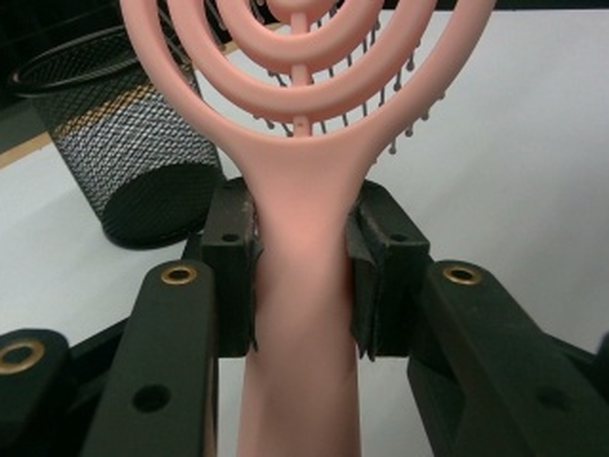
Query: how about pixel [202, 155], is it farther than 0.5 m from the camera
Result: nope
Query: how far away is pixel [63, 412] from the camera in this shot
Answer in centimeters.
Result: 5.7 cm
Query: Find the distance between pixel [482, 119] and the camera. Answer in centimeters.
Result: 29.0 cm
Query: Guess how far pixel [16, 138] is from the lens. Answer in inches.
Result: 56.2 in
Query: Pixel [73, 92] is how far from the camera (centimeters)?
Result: 17.2 cm
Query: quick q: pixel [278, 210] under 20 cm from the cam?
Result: yep
